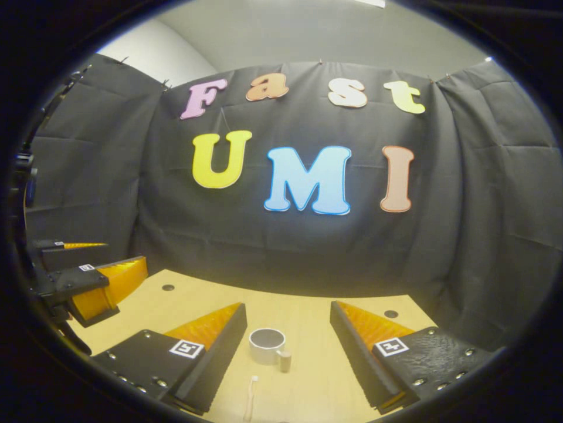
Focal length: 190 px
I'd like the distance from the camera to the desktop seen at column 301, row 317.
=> 516 millimetres.
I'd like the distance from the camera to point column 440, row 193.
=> 622 millimetres.
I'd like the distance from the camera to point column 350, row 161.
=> 707 millimetres.
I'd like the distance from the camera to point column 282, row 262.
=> 771 millimetres.
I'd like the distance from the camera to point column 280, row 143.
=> 770 millimetres.
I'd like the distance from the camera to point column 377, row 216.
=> 688 millimetres.
